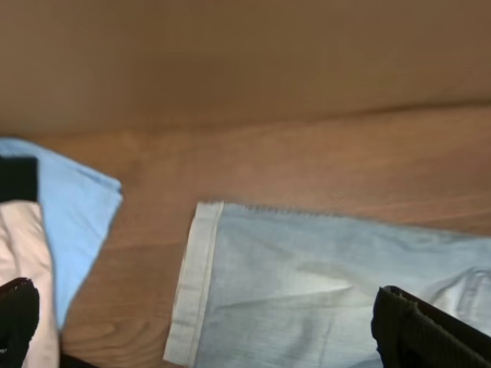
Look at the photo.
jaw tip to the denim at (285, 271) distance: 360 millimetres
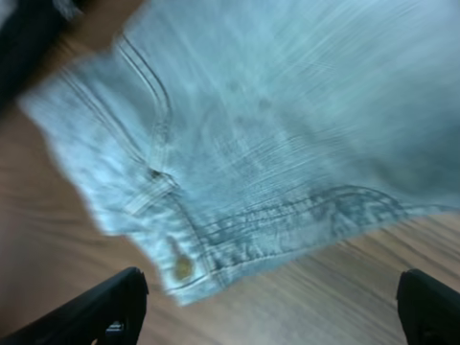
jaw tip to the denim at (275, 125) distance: 160 millimetres
